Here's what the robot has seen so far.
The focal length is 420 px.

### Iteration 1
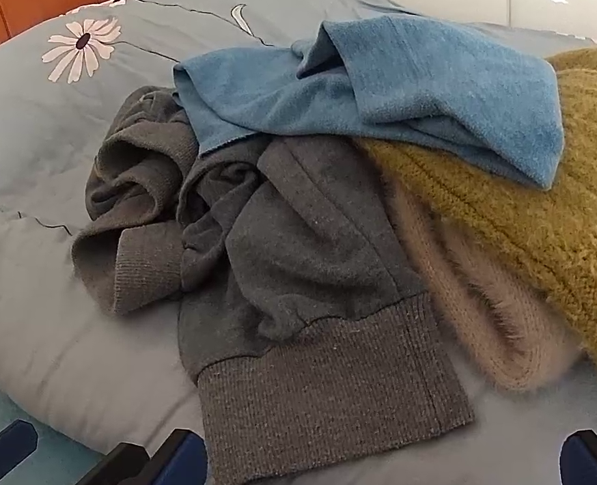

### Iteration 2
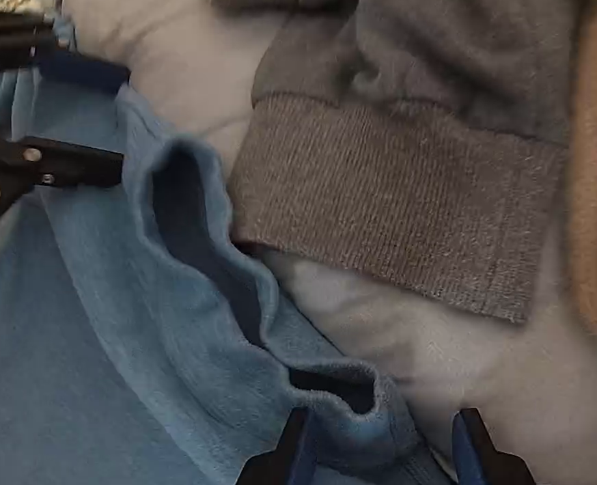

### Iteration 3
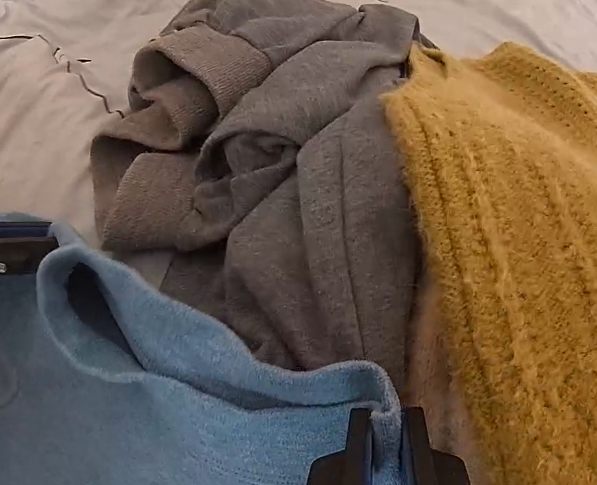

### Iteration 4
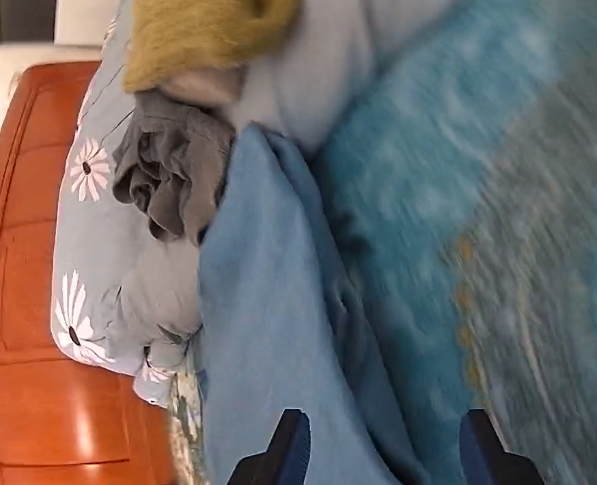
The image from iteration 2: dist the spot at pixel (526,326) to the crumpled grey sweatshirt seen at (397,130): 69 mm.
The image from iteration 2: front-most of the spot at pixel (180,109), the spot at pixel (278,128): The spot at pixel (278,128).
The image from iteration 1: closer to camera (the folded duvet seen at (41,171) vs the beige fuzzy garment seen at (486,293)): The beige fuzzy garment.
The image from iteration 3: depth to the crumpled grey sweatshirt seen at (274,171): 179 mm.
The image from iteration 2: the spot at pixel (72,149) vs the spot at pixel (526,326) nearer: The spot at pixel (526,326).
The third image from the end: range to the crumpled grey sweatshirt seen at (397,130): 121 mm.
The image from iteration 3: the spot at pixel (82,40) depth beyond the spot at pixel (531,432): 305 mm.
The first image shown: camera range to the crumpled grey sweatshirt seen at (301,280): 163 mm.
